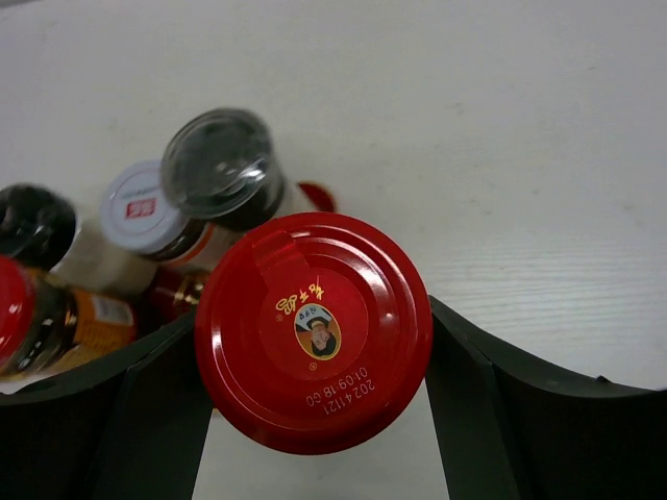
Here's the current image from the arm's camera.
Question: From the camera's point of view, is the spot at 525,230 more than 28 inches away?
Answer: no

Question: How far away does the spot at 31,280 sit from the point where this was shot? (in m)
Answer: 0.215 meters

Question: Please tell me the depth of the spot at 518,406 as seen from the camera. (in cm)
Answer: 6.7 centimeters

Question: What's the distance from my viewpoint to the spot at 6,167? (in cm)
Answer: 43.2 centimeters

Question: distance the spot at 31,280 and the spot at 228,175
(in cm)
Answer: 12.2 centimeters

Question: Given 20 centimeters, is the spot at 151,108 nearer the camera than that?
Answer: no

